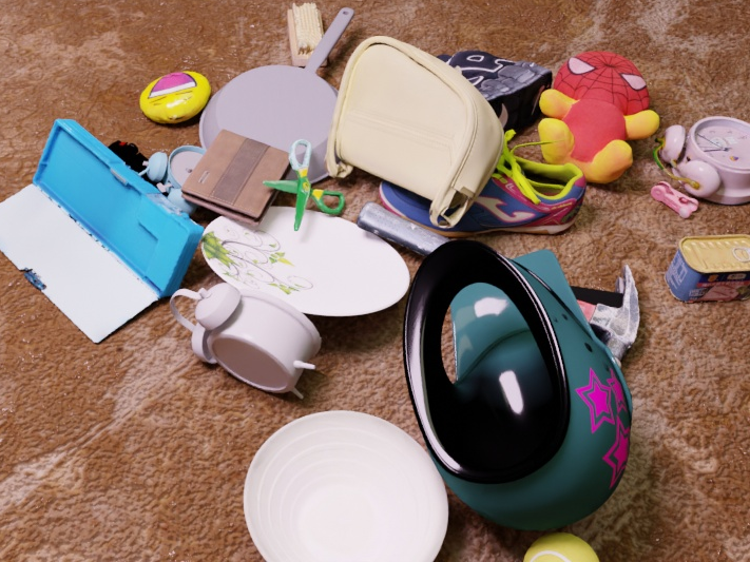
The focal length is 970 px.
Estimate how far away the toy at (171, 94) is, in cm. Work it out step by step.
Edge pixels: (139, 97), (210, 97)
Actual size across the line of sight ≈ 9.3 cm
Size in the image = 210 − 139 = 71 px
Depth = focal length × actual size ÷ size in the image = 970 × 9.3 ÷ 71 = 127.1 cm
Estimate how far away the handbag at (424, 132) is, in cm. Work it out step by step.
Edge pixels: (338, 91), (496, 165)
Actual size across the line of sight ≈ 20.5 cm
Size in the image = √((496 − 338)² + (165 − 91)²) = 174 px
Depth = focal length × actual size ÷ size in the image = 970 × 20.5 ÷ 174 = 114.3 cm
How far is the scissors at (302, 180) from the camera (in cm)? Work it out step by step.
Edge pixels: (293, 142), (340, 215)
Actual size across the line of sight ≈ 10.1 cm
Size in the image = √((340 − 293)² + (215 − 142)²) = 87 px
Depth = focal length × actual size ÷ size in the image = 970 × 10.1 ÷ 87 = 112.6 cm
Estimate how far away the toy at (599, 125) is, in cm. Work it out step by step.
Edge pixels: (598, 51), (598, 184)
Actual size across the line of sight ≈ 17.3 cm
Size in the image = 184 − 51 = 133 px
Depth = focal length × actual size ÷ size in the image = 970 × 17.3 ÷ 133 = 126.2 cm
